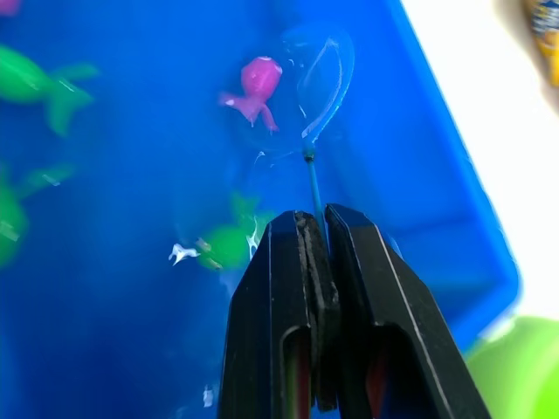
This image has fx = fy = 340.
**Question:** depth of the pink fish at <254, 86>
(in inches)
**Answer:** Maybe 6.5 inches.

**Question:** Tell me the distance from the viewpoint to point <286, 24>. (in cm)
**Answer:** 18.5 centimetres or so.

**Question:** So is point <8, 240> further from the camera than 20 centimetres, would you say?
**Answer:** no

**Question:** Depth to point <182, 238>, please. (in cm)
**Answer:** Close to 14.1 centimetres.

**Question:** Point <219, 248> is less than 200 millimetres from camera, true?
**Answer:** yes

